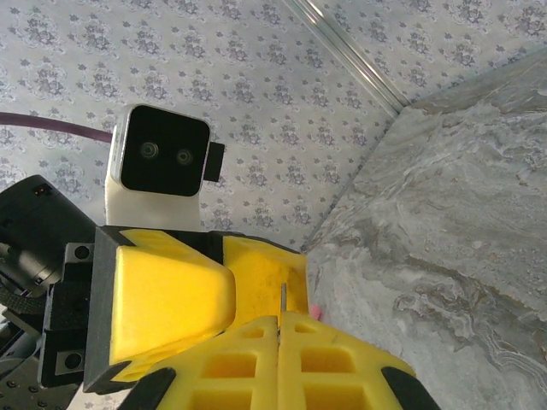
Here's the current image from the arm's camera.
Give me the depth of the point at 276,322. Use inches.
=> 3.3
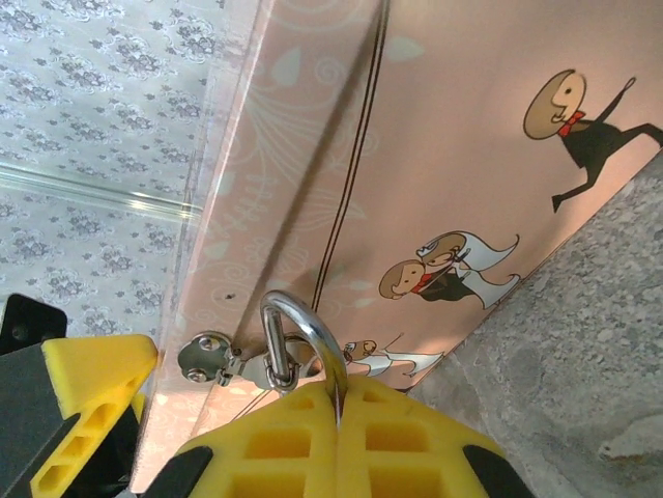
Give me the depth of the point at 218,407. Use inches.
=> 4.9
